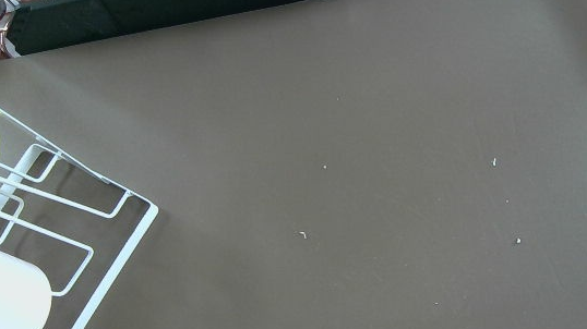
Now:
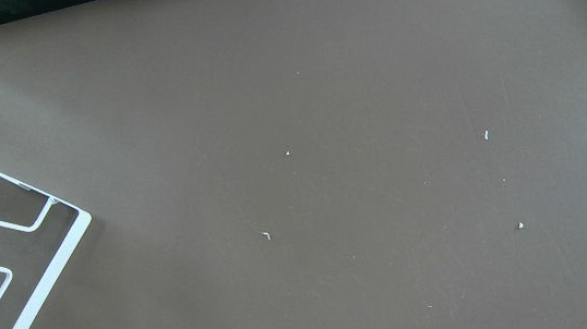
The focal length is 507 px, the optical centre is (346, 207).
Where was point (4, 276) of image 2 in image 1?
[87, 253]
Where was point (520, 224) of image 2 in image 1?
[518, 240]
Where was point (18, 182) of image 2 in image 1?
[100, 176]
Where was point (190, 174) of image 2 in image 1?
[242, 179]
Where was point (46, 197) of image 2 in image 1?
[123, 190]
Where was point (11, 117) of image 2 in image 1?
[95, 121]
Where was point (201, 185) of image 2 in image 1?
[251, 189]
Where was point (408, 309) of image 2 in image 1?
[418, 304]
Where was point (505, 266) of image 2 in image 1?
[502, 274]
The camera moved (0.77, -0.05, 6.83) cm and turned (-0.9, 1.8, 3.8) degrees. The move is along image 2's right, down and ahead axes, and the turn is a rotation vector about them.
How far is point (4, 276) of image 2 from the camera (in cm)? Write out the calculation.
Match in image 1: (87, 253)
Lens distortion: small
Without the rotation = (87, 253) rotated by (0.9, -1.8, -3.8) degrees = (70, 264)
Disparity in x = 70 − 4 = 66 px
Pixels from centre = 70 − 346 = -276 px
Depth = (focal length × move right − pixels from centre × move ahead) / disparity = (507 × 0.77 − (-276) × 6.83) / 66 = (390.39 − (-1885.08)) / 66 = 2275.47 / 66 = 34.5 cm
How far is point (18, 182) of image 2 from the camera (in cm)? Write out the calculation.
Match in image 1: (100, 176)
Lens distortion: small
Without the rotation = (100, 176) rotated by (0.9, -1.8, -3.8) degrees = (78, 185)
Disparity in x = 78 − 18 = 60 px
Pixels from centre = 78 − 346 = -268 px
Depth = (focal length × move right − pixels from centre × move ahead) / disparity = (507 × 0.77 − (-268) × 6.83) / 60 = (390.39 − (-1830.44)) / 60 = 2220.83 / 60 = 37.0 cm
